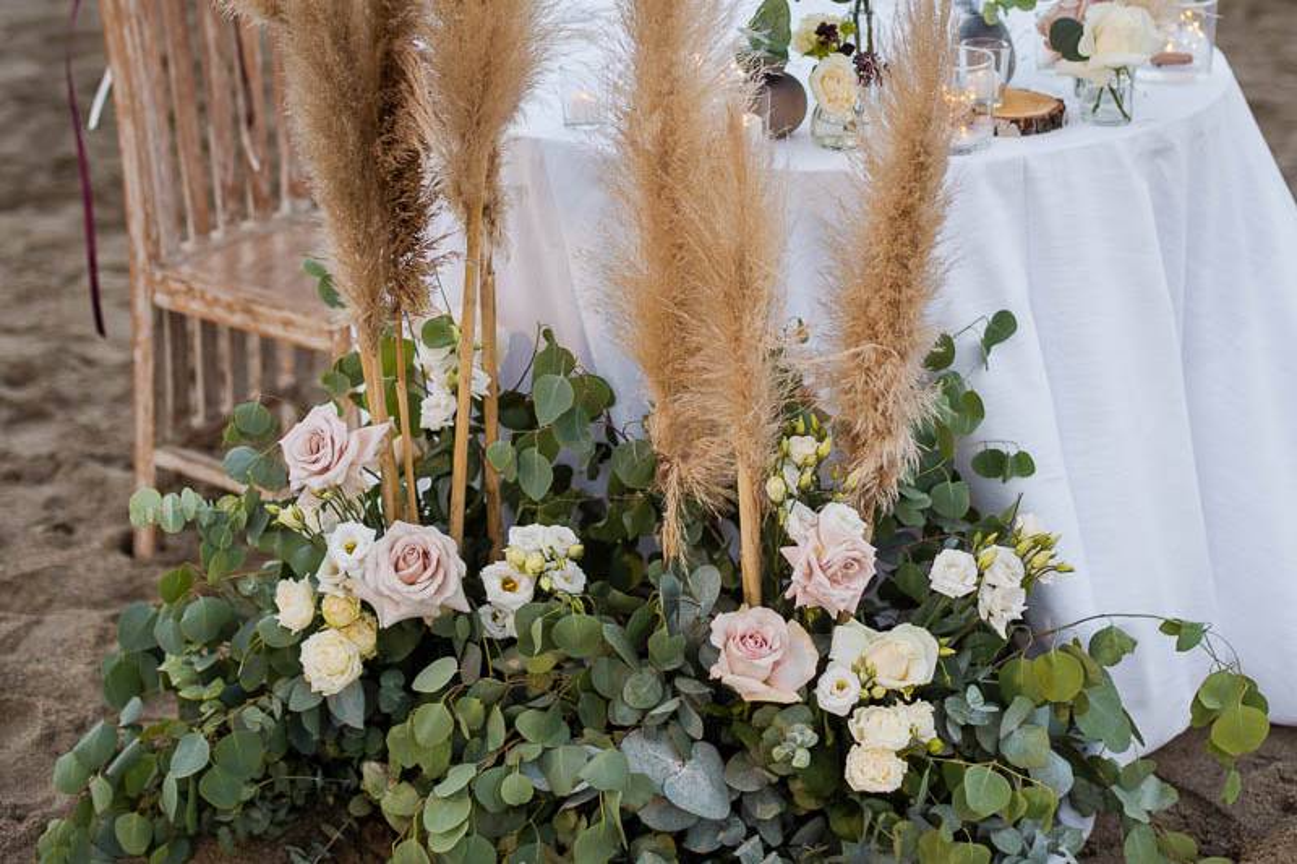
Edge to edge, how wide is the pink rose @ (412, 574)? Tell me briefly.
Somewhere near 0.09 meters.
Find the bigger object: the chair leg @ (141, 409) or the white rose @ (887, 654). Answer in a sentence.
The chair leg is larger.
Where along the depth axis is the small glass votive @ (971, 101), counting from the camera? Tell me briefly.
2.40 meters.
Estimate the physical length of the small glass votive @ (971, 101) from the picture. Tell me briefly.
Roughly 0.10 meters at its longest.
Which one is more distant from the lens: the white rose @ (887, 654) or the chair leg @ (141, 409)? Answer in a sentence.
It's the chair leg.
